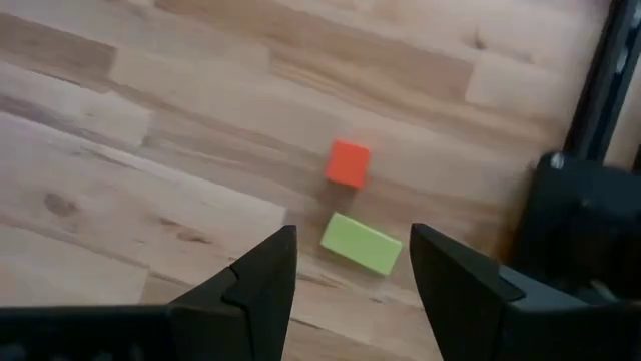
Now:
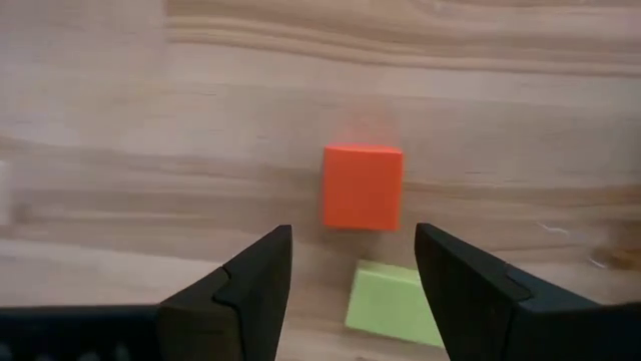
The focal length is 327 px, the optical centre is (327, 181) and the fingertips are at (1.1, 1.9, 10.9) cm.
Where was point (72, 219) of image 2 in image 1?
[177, 151]
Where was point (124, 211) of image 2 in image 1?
[210, 154]
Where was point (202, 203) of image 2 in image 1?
[259, 161]
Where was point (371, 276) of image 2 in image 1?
[343, 217]
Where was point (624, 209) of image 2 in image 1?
[482, 214]
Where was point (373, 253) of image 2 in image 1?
[346, 207]
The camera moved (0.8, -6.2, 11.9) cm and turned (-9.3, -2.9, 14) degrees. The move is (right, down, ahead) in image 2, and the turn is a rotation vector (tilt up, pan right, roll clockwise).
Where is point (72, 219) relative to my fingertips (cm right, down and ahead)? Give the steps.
In image 1: (177, 151)
Lens distortion: small
Corrected for the turn = (177, 151) rotated by (9.3, 2.9, -14) degrees = (185, 134)
Shift in x = 185 - 72 = 113 px
Pixels from centre = 185 - 327 = -142 px
Depth = (focal length * move right - pixels from centre * move ahead) / shift = (327 * 0.8 - (-142) * 11.9) / 113 = (261.6 - (-1689.8)) / 113 = 1951.4 / 113 = 17.3 cm
Right of the camera ≈ -13.7 cm
Down from the camera ≈ 2.0 cm
From the fingertips = (right, down, depth) - fingertips = (-13.7, 2.0, 17.3) - (1.1, 1.9, 10.9) = (-14.8, 0.1, 6.4) cm
Would closing now pinch that exact spot? no
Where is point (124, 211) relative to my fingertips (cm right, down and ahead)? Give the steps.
In image 1: (210, 154)
Lens distortion: small
Corrected for the turn = (210, 154) rotated by (9.3, 2.9, -14) degrees = (217, 128)
Shift in x = 217 - 124 = 93 px
Pixels from centre = 217 - 327 = -110 px
Depth = (focal length * move right - pixels from centre * move ahead) / shift = (327 * 0.8 - (-110) * 11.9) / 93 = (261.6 - (-1309)) / 93 = 1570.6 / 93 = 16.9 cm
Right of the camera = (x - centre x) * depth / focal length = (124 - 327) * 16.9 / 327 = -10.5 cm
Down from the camera = (y - centre y) * depth / focal length = (211 - 181) * 16.9 / 327 = 1.6 cm
From the fingertips = (right, down, depth) - fingertips = (-10.5, 1.6, 16.9) - (1.1, 1.9, 10.9) = (-11.6, -0.3, 6.0) cm
Would closing now pinch that exact spot? no
